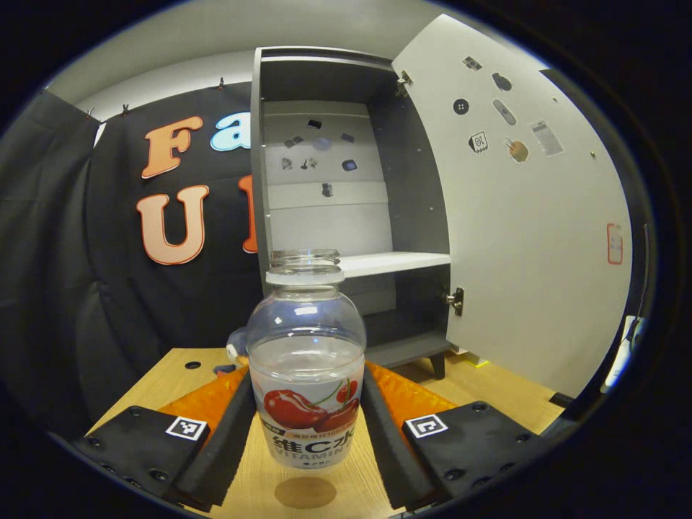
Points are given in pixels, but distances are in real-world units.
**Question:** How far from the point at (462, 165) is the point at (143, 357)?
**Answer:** 1.281 m

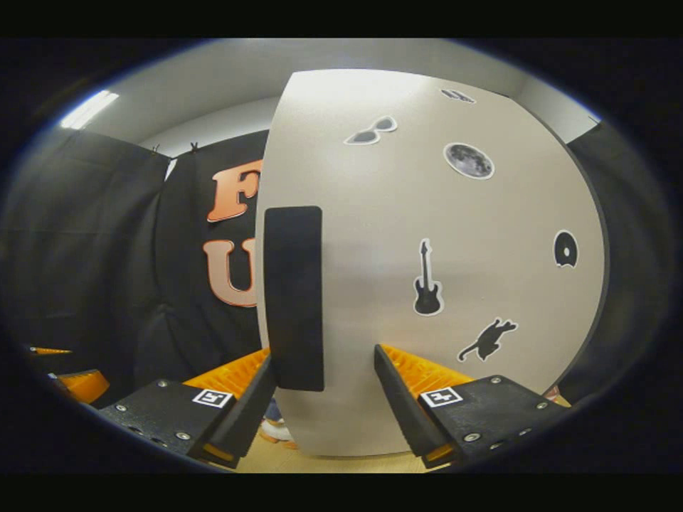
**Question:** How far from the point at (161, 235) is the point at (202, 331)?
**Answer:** 0.578 m

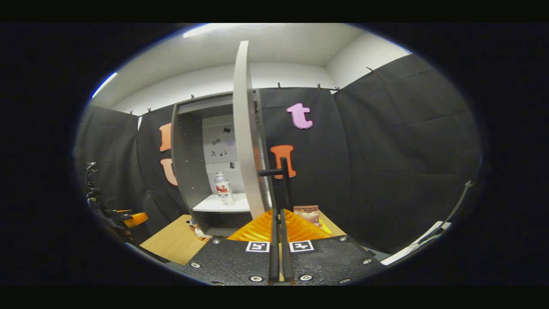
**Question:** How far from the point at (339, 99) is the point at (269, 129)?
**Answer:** 0.819 m

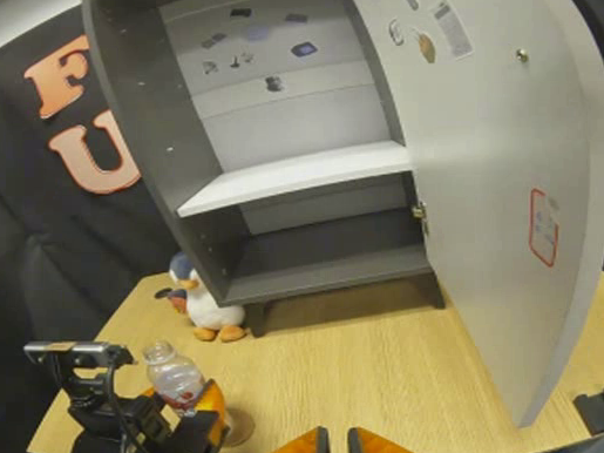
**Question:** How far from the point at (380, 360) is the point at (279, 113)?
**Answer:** 0.640 m

